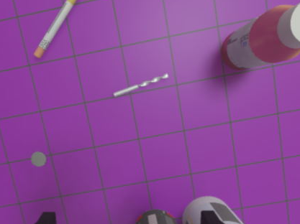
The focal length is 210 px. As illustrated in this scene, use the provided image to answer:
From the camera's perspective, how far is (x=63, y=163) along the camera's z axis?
0.795 ft

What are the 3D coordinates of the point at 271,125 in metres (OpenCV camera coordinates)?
(0.137, 0.016, 0.264)

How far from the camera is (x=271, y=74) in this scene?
0.259 metres

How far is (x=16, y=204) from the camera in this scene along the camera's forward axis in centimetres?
24.0

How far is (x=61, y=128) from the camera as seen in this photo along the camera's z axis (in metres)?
0.239

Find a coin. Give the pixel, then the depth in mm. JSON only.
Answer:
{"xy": [38, 159], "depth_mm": 237}

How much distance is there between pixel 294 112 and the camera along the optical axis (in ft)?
0.870

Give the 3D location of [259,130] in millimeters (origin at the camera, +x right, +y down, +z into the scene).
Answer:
(124, 22, 263)

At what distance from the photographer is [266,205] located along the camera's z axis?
0.271 m

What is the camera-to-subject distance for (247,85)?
257mm

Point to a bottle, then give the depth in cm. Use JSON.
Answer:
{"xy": [279, 34], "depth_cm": 17.1}

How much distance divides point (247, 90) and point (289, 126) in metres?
0.064

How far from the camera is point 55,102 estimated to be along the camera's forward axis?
23.6cm

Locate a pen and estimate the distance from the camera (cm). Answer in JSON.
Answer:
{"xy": [64, 12], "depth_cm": 22.3}
